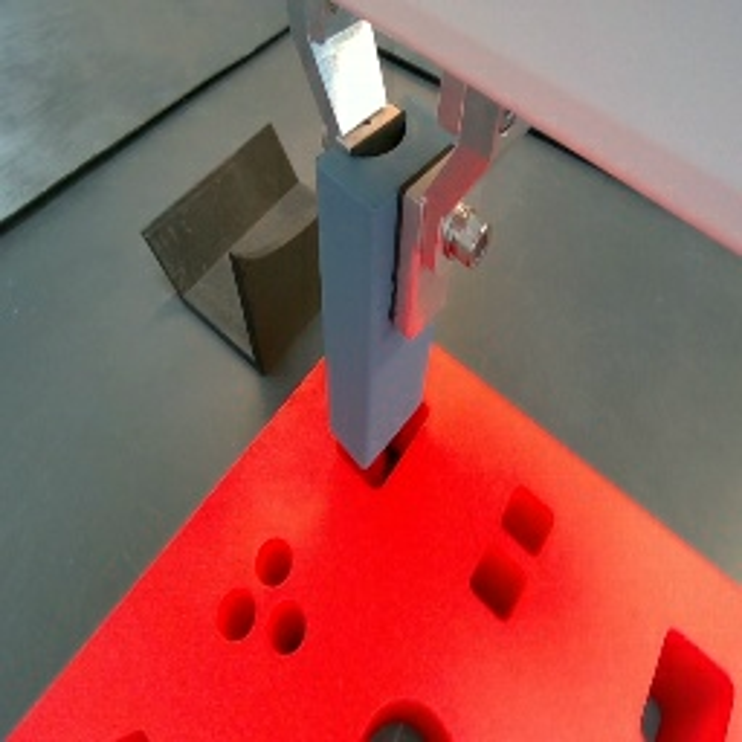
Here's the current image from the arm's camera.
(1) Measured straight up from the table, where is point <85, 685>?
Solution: approximately 0.050 meters
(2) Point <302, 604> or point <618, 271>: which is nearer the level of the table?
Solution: point <618, 271>
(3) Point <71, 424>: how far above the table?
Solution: approximately 0.000 meters
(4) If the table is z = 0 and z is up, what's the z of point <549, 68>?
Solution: approximately 0.197 meters
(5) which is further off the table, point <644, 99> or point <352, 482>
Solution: point <644, 99>
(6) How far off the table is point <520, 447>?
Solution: approximately 0.050 meters
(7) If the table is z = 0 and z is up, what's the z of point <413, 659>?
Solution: approximately 0.050 meters
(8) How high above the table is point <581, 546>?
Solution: approximately 0.050 meters
